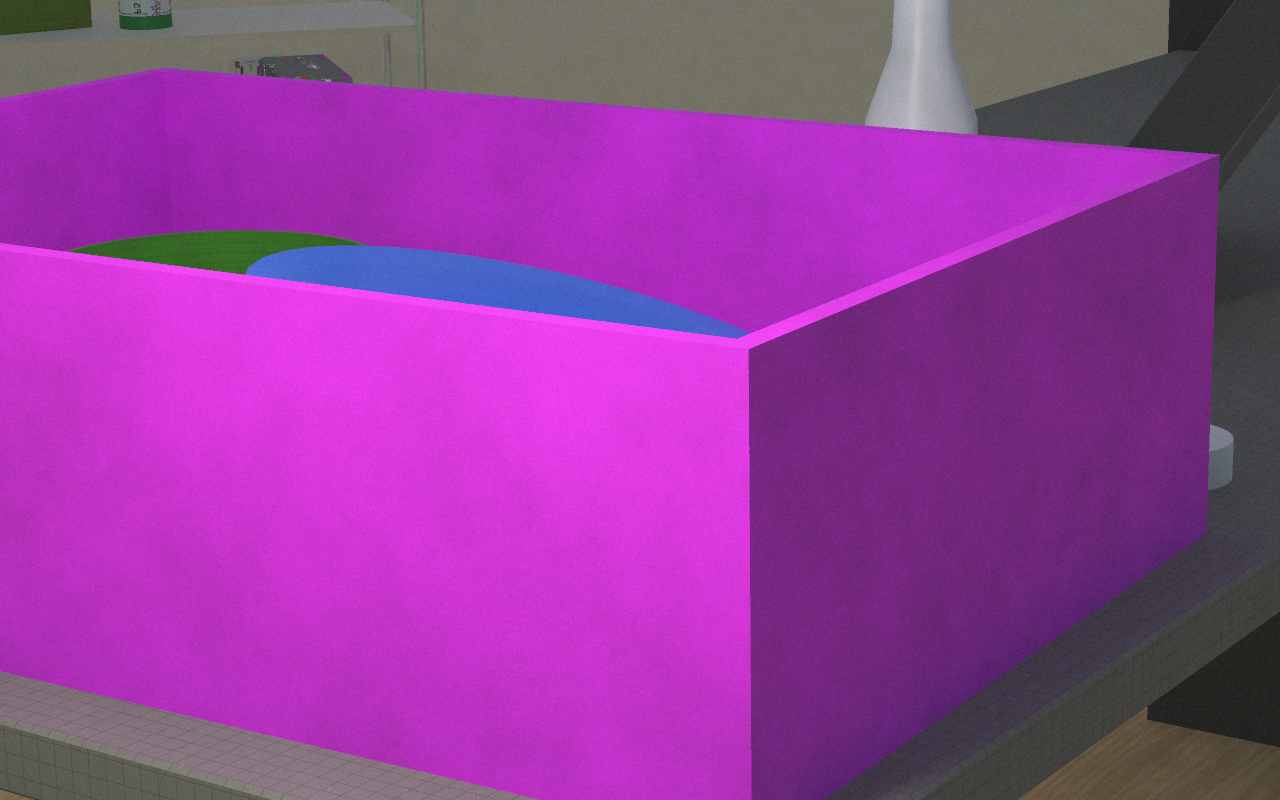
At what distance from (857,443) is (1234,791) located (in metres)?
1.900

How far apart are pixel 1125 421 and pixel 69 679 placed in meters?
0.436

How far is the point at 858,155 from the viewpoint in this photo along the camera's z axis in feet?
4.276

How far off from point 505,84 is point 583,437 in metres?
3.361

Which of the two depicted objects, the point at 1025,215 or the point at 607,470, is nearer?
the point at 607,470

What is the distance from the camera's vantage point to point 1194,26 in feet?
9.027

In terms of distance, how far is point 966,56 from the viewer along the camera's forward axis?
12.671 ft

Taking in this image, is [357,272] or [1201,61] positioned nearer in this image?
[357,272]

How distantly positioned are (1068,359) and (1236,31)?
752 mm

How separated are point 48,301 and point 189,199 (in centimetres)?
48.0

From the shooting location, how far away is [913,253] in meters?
1.299

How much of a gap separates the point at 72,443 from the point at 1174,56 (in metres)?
1.841

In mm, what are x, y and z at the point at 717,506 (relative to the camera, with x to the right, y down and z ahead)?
(25, 34, 914)

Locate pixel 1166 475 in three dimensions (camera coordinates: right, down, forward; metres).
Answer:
(0.225, 0.032, 1.213)

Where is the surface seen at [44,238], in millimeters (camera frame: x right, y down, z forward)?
(-306, -83, 1459)

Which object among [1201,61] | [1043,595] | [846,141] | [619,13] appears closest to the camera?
[1043,595]

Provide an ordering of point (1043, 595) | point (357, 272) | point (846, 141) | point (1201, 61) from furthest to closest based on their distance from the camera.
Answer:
point (1201, 61)
point (846, 141)
point (357, 272)
point (1043, 595)

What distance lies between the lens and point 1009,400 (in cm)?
106.7

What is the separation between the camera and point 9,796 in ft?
9.182

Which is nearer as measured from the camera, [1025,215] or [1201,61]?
[1025,215]

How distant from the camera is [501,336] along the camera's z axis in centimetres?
94.6

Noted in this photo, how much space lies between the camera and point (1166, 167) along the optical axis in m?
1.192

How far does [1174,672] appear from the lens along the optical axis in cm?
115.5
